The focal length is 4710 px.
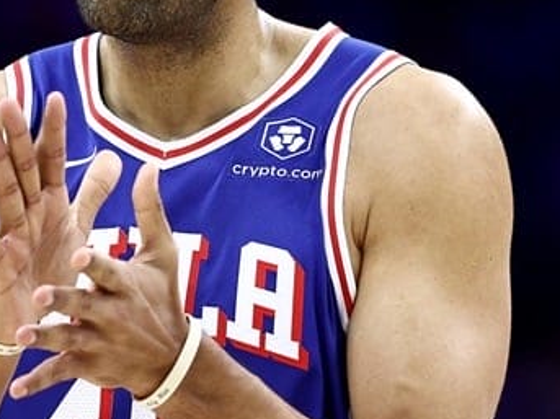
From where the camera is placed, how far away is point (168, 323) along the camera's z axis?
6.95 m

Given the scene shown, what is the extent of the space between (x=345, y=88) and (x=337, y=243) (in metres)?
0.48

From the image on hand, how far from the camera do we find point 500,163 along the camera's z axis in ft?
27.9

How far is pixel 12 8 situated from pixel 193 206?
1508 cm

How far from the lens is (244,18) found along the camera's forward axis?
28.8ft

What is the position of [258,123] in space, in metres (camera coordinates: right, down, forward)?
(-0.04, -0.16, 8.57)

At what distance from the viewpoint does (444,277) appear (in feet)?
26.7

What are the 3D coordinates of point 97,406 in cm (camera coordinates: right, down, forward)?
(-32, 34, 817)

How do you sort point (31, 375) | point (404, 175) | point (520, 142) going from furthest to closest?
point (520, 142) > point (404, 175) > point (31, 375)

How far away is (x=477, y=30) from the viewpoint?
23.5 meters

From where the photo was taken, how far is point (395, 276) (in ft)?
26.6

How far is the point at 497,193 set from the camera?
27.5 feet

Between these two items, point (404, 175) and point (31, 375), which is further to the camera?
point (404, 175)

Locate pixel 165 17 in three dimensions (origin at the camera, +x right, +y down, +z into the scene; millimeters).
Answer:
(-202, -341, 8335)

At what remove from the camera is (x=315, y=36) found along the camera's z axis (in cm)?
898

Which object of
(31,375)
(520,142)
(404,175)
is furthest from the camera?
(520,142)

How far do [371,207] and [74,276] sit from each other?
52.0 inches

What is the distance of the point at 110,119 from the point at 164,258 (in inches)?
67.5

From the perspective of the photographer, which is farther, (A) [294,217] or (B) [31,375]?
(A) [294,217]

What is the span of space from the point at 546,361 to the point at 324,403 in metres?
13.6

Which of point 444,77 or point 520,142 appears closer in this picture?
point 444,77

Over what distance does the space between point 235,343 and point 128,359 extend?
1.22m

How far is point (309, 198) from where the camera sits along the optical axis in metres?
8.33
